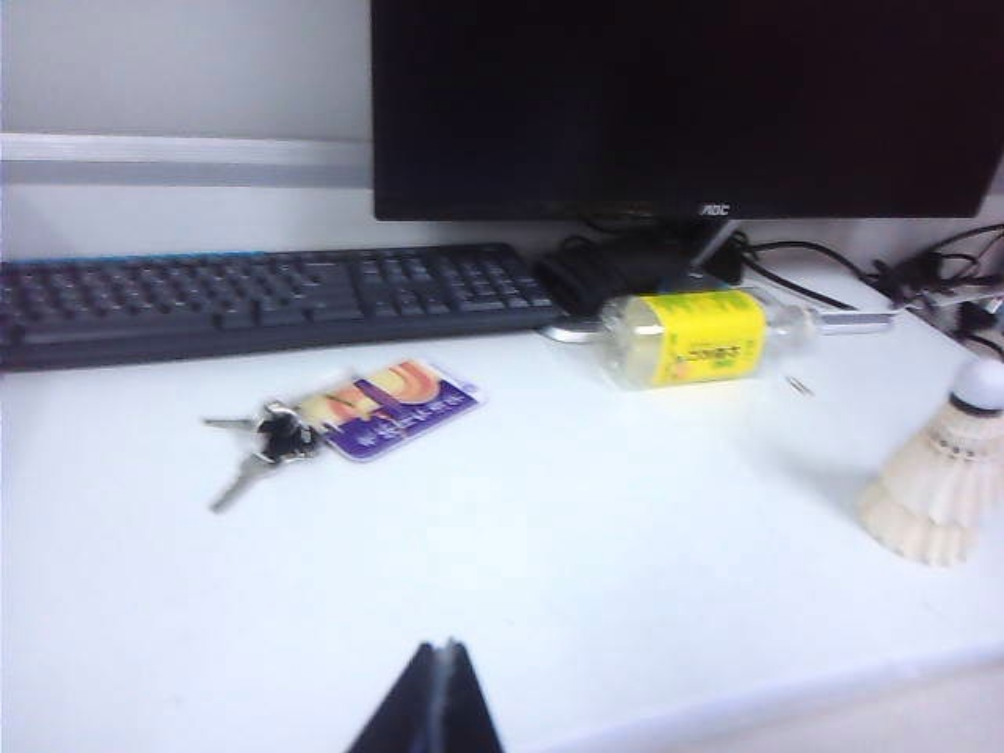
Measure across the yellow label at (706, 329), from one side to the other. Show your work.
Real size: about 6.4 cm
Opposite edges: (703, 291), (712, 379)
Size in the image = sqrt((712 - 703)^2 + (379 - 291)^2) = 88 px
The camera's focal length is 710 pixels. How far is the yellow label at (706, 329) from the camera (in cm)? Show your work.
Distance = focal length * real size / size in the image = 710 * 6.4 / 88 = 51.6 cm
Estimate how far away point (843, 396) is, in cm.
53.2
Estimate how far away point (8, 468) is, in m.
0.377
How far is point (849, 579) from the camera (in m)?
0.375
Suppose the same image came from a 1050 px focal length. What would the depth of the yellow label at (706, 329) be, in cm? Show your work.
Distance = focal length * real size / size in the image = 1050 * 6.4 / 88 = 76.4 cm
